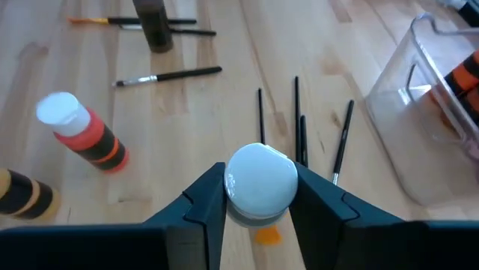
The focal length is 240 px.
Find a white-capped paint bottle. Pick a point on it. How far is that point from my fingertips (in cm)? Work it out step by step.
Where the fingertips would meet: pixel (261, 174), depth ≈ 10.9 cm
White-capped paint bottle: pixel (260, 180), depth ≈ 8.5 cm
Ahead = object depth - fingertip depth = 8.5 - 10.9 = -2.4 cm
Right of the fingertips ≈ -0.3 cm
Down from the fingertips ≈ -0.2 cm
Distance = √(ahead² + right² + down²) = √((-2.4)² + (-0.3)² + (-0.2)²) = 2.4 cm
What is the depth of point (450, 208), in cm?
24.5
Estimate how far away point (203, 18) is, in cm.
36.4
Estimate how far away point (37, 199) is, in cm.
20.3
